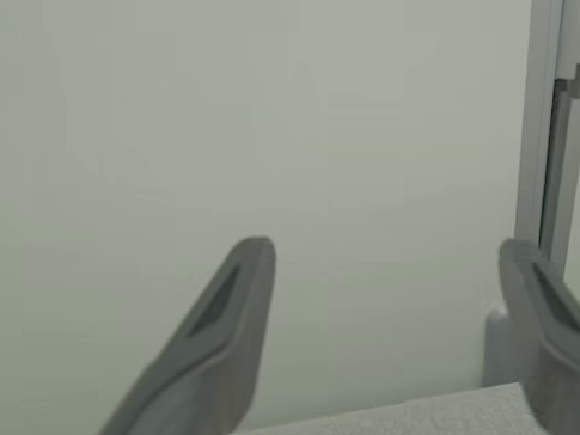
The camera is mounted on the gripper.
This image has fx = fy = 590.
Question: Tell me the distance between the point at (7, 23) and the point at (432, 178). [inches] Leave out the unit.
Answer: 14.6

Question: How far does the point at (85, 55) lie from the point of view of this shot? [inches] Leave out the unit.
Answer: 19.9

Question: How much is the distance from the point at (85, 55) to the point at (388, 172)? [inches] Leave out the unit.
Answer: 10.6

